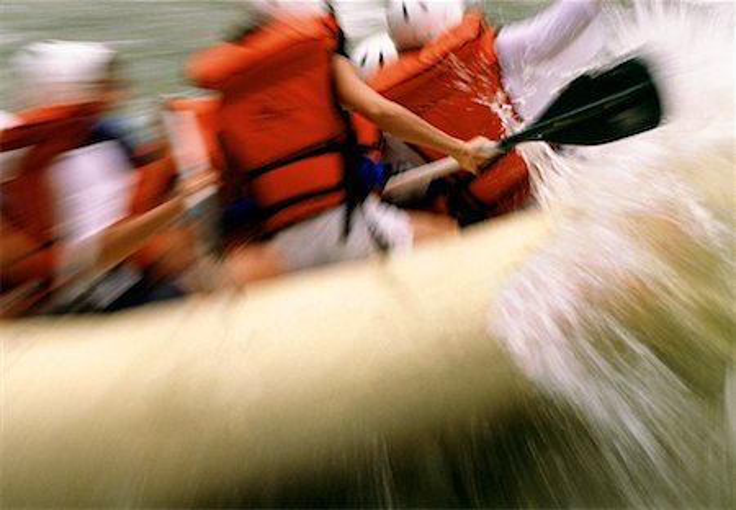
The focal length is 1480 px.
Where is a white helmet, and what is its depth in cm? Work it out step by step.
Location: (61, 71)
Edge pixels: (17, 77), (112, 61)
Apparent size = √((112 − 17)² + (77 − 61)²) = 96 px
Real size ≈ 27.0 cm
Depth = focal length × real size / apparent size = 1480 × 27.0 / 96 = 416.2 cm
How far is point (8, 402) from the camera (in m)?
3.565
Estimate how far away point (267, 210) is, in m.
4.205
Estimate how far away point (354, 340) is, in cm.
368.3
